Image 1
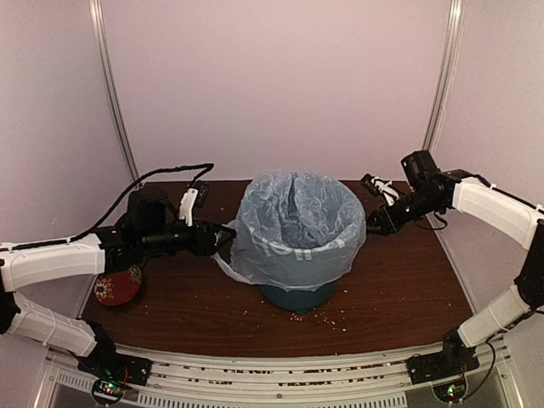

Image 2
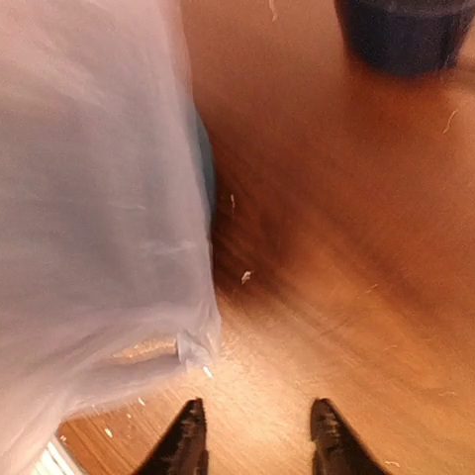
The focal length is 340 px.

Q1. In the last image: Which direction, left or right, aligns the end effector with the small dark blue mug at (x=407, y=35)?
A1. right

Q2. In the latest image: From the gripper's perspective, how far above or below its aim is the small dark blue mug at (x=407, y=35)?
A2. 125 millimetres up

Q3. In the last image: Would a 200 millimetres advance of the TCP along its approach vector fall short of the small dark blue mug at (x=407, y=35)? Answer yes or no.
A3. no

